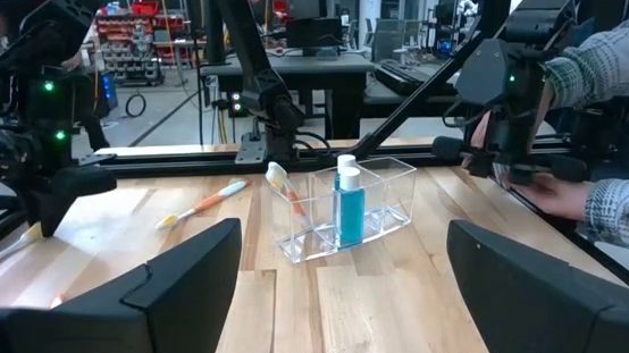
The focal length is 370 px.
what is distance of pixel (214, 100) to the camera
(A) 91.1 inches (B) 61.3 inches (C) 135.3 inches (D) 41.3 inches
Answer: (D) 41.3 inches
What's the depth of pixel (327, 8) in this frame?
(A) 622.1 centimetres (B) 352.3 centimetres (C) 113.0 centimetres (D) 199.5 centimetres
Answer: (C) 113.0 centimetres
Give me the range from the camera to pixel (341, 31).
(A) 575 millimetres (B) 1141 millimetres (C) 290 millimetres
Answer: (B) 1141 millimetres
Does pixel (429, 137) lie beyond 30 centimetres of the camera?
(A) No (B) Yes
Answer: (B) Yes
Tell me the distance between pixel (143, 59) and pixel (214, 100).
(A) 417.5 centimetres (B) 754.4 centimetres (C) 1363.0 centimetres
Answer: (A) 417.5 centimetres
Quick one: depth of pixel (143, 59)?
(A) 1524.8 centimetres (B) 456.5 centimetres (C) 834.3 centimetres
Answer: (B) 456.5 centimetres
